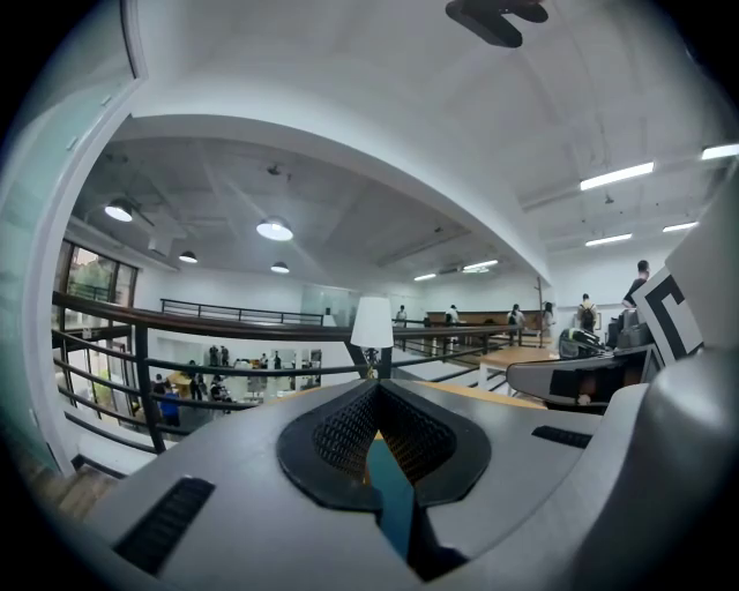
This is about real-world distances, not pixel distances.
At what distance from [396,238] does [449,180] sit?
3281 mm

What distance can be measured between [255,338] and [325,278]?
506.3cm

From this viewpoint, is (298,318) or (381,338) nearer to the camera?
(381,338)

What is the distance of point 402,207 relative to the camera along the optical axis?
336.9 centimetres

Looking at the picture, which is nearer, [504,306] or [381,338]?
[381,338]

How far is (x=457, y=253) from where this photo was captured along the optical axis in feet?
17.035

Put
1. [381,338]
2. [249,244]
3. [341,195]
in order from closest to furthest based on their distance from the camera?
[381,338], [341,195], [249,244]

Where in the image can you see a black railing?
(173, 326)

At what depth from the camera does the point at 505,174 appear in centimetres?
243.9

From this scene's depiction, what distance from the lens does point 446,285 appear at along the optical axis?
638.7cm

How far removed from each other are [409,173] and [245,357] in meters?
5.893

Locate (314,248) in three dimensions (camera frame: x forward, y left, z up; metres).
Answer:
(5.267, 1.887, 1.438)

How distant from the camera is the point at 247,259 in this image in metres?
4.435

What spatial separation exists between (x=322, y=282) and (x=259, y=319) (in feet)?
7.629

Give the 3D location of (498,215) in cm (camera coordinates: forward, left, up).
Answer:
(198.2, -169.1, 108.2)

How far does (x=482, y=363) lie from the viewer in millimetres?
1214

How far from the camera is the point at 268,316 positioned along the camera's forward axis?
4919 millimetres

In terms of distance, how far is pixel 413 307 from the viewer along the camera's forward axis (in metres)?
6.768
